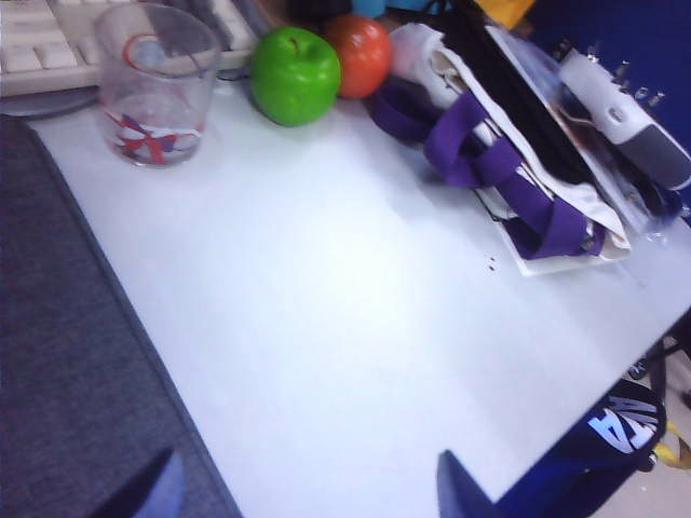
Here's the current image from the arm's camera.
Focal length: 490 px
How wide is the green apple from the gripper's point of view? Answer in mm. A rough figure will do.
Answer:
Around 78 mm.
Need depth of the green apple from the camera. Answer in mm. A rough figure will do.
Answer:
Around 411 mm.
